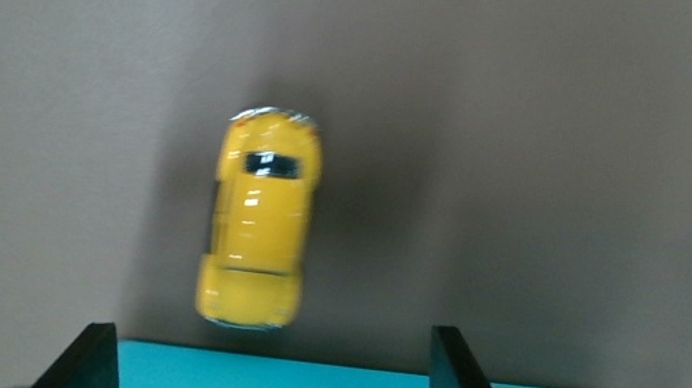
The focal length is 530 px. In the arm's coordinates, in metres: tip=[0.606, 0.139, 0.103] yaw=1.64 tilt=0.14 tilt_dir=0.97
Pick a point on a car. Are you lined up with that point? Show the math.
Car: at (259, 219)
Spot straight below the gripper: (268, 252)
Offset right in the picture: about -0.003 m
Offset up in the picture: about 0.015 m
Picture right, in the arm's axes = (cos(yaw), sin(yaw)) = (cos(1.64), sin(1.64)) = (-0.069, 0.998)
Picture up, in the arm's axes = (-sin(yaw), cos(yaw)) = (-0.998, -0.069)
Move = offset right * picture right + offset up * picture up = -0.003 * (-0.069, 0.998) + 0.015 * (-0.998, -0.069) = (-0.015, -0.004) m
New position = tip + move = (0.606, 0.139) + (-0.015, -0.004) = (0.591, 0.135) m
Length of the move = sqrt((-0.015)^2 + (-0.004)^2) = 0.016 m
Lined up (within 0.02 m)? 0.016 < 0.02, so yes
